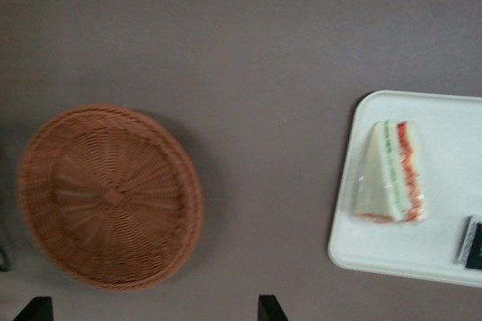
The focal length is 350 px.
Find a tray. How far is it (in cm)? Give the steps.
Pixel: (421, 250)
Endpoints: (404, 275), (419, 93)
Size in pixels = √((419 − 404)² + (275 − 93)²) = 183 px
Real size ≈ 27.1 cm
Distance from the camera = focal length × real size ÷ size in pixels = 350 × 27.1 ÷ 183 = 51.8 cm
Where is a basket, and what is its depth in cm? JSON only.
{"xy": [109, 189], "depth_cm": 56.2}
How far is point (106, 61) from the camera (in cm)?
52.0
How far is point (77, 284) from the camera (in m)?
0.639
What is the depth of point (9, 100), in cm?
56.1
